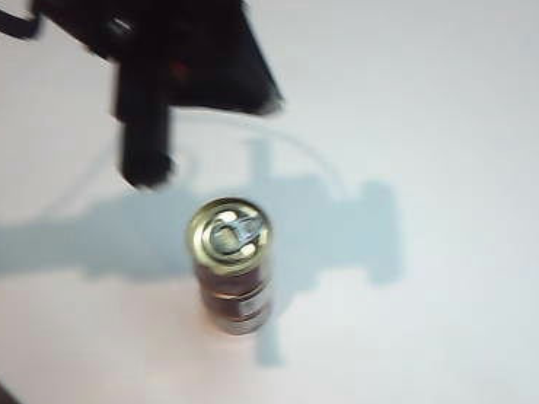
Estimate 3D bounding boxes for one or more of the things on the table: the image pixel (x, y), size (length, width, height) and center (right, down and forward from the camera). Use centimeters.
- gold metal can: [229, 241], [5.8, 5.2, 10.8], [-2.4, 5.2, 45.6] cm

